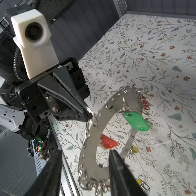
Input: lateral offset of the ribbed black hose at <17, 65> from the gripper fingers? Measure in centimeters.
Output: 11.2 cm to the left
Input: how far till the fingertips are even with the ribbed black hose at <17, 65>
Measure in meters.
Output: 0.142 m
